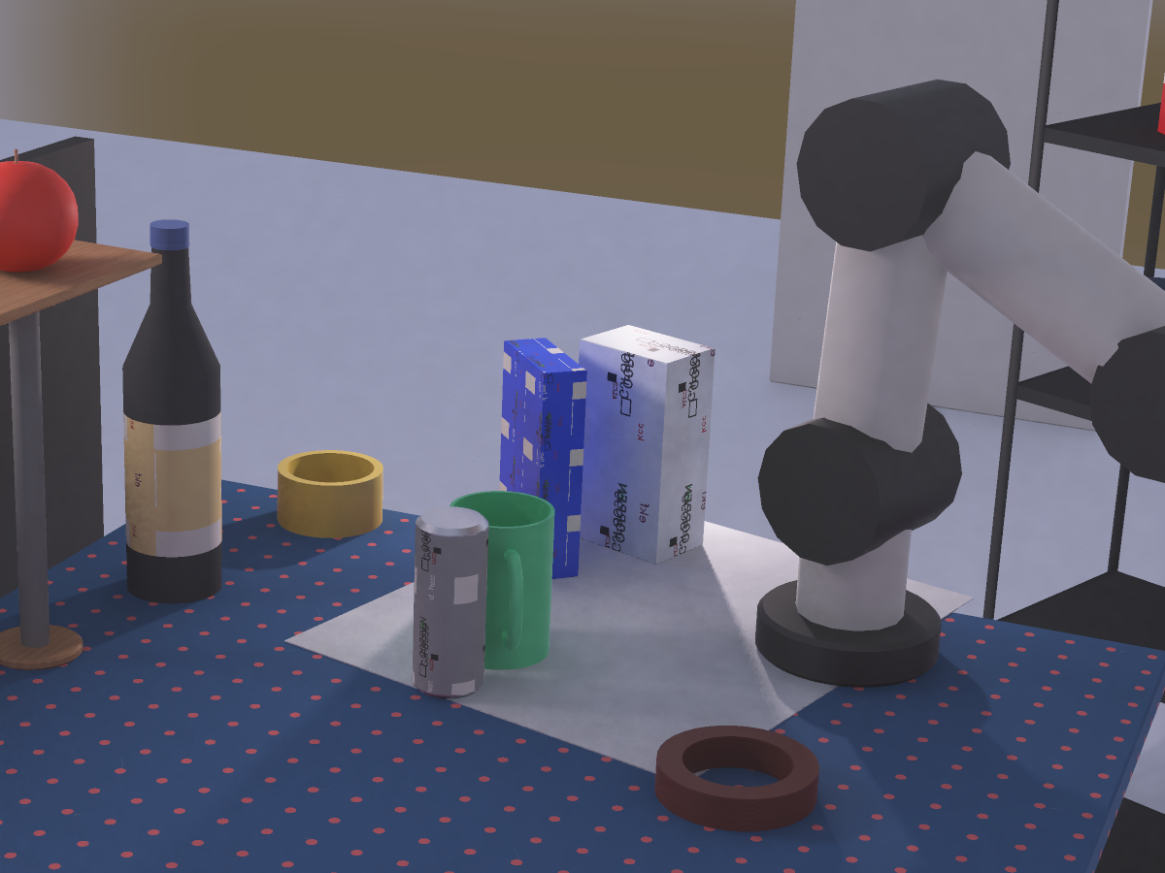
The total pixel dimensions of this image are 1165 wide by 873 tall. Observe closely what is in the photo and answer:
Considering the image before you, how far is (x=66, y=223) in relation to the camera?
1.693 m

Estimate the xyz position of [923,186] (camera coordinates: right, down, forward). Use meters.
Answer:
(0.237, -0.174, 1.658)

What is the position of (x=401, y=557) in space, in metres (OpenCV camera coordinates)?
(-0.153, 0.102, 2.016)

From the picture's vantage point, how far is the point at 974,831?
1.594 meters

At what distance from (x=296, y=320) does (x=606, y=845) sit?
3.926m

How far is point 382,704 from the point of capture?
1742mm

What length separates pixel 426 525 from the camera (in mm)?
1717

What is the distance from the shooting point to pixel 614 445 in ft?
6.630

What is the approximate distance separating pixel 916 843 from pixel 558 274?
4.345 metres

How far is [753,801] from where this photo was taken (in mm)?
1572

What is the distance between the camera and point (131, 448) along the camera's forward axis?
1.872 meters

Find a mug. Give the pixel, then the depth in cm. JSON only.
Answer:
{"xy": [515, 576], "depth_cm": 175.0}

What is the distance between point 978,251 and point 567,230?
182.26 inches

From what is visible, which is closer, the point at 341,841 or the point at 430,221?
the point at 341,841

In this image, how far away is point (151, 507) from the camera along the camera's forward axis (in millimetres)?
1876

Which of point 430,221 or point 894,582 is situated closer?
point 894,582

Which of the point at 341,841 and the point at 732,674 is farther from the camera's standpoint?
the point at 732,674

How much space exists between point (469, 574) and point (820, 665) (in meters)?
0.282
